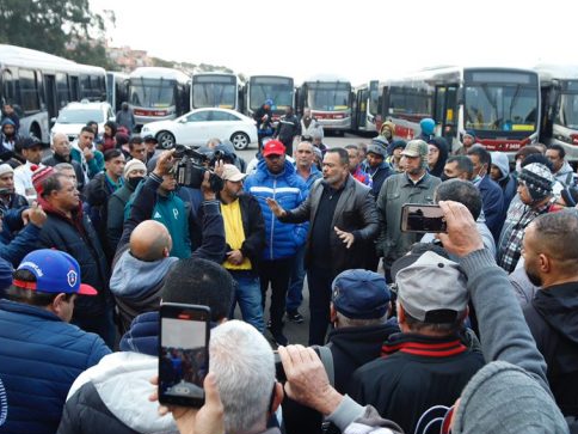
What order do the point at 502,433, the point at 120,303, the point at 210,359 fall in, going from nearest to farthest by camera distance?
the point at 502,433 < the point at 210,359 < the point at 120,303

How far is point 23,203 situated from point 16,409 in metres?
4.33

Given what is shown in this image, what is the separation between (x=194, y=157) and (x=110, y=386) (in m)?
3.46

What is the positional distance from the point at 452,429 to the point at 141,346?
4.30ft

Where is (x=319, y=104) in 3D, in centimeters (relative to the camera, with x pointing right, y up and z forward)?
(146, 524, 2959)

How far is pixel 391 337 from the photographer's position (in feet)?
7.93

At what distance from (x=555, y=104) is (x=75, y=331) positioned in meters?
18.4

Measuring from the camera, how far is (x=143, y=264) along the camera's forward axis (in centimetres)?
361

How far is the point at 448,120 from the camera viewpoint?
17.8 metres

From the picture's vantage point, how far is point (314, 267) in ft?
18.8

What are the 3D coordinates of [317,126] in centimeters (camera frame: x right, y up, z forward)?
(54, 169, 1176)

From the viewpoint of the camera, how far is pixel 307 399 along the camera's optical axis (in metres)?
1.89

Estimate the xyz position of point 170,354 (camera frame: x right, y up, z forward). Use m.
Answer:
(-0.27, -0.31, 1.34)

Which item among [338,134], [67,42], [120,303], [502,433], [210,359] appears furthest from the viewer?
[67,42]

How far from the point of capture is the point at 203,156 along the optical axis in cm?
554

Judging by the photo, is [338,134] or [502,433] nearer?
[502,433]

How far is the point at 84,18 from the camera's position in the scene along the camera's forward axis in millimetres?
61447

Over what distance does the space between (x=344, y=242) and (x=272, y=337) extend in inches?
57.9

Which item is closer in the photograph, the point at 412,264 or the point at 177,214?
the point at 412,264

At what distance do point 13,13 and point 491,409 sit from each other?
205 feet

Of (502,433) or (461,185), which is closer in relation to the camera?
(502,433)

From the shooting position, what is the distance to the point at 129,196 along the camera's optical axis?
18.1ft

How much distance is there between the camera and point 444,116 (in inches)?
714
